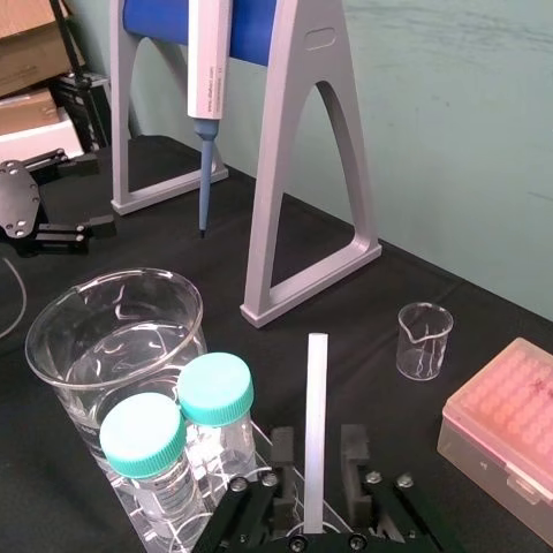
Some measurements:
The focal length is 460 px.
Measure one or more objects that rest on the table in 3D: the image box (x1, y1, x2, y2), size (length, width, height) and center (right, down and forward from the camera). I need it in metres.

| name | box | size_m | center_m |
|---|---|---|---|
| small glass beaker | [396, 303, 454, 381] | [0.038, 0.038, 0.049] | [0.111, 0.052, 0.344] |

